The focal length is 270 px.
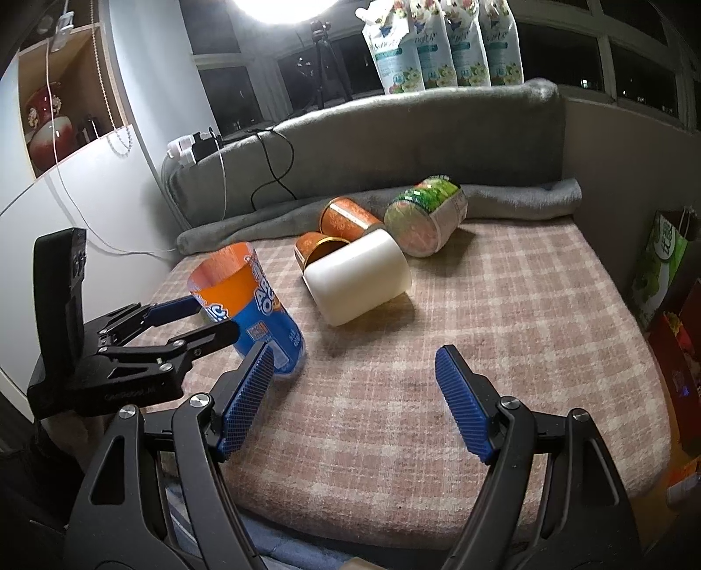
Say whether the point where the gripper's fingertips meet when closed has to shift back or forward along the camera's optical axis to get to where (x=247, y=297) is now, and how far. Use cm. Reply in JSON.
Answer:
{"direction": "forward", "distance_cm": 6.2}

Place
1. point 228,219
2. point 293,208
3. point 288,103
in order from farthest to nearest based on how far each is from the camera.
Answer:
1. point 288,103
2. point 228,219
3. point 293,208

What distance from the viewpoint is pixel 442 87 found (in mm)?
393

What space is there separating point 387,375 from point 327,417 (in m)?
0.063

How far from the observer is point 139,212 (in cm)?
49.7

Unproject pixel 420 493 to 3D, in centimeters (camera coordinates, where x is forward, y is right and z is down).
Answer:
(13.7, 4.7, 14.9)

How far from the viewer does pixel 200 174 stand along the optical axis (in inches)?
19.47

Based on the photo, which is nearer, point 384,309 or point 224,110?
point 384,309

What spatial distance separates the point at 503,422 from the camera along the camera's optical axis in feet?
0.217

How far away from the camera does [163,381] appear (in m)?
0.106

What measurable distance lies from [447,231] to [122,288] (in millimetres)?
665

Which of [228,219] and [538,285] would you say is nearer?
[538,285]

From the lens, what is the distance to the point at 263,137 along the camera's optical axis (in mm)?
419

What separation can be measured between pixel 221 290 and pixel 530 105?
1.489 feet

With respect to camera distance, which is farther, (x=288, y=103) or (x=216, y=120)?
(x=288, y=103)

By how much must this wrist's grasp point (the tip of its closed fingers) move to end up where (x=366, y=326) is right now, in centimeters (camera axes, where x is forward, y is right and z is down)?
(14.7, 1.4, 1.5)

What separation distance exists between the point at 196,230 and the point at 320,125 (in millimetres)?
371

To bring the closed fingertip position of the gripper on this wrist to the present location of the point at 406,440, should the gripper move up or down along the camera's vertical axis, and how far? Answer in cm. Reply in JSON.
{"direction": "down", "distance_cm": 8.6}

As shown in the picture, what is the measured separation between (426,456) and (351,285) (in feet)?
0.533

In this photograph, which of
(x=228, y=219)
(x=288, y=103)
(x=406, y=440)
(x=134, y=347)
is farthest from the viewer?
(x=288, y=103)

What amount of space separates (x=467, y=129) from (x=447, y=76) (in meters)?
0.156

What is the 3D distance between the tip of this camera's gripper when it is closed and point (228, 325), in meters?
0.092

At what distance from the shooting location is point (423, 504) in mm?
130

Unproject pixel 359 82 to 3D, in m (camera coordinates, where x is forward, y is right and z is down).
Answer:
(0.943, 0.032, -0.835)

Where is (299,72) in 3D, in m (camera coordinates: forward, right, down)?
(0.946, -0.240, -0.926)

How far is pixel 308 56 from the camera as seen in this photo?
0.886m

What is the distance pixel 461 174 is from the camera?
385mm
